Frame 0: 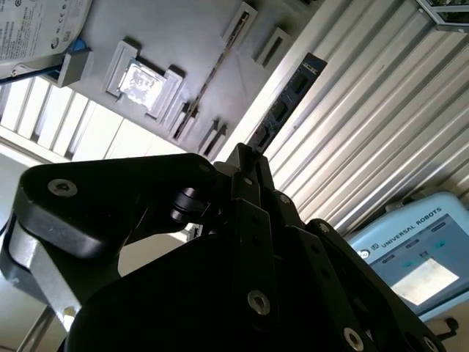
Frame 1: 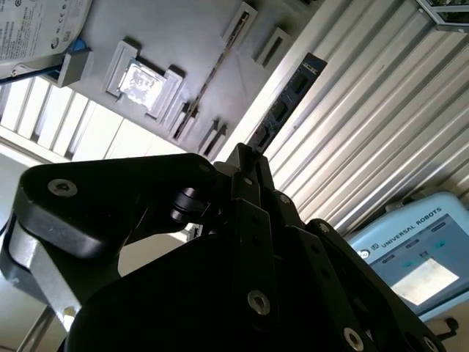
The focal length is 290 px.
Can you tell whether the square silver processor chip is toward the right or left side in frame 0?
Left.

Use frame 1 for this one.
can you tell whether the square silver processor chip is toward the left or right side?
Left.

